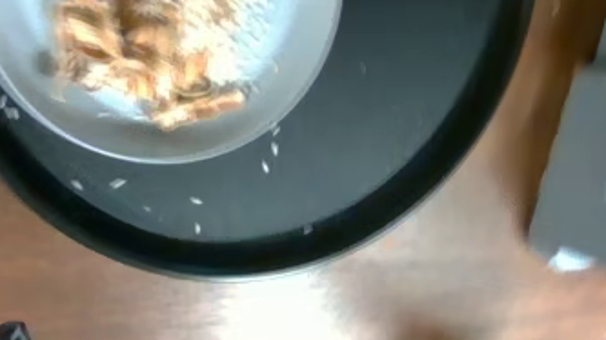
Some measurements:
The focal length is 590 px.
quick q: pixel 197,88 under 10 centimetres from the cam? nope
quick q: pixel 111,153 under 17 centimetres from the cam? nope
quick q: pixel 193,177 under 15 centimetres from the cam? nope
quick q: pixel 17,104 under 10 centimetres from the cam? nope
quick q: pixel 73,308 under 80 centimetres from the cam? yep
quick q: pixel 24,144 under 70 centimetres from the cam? yep
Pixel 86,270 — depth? 35.2 centimetres
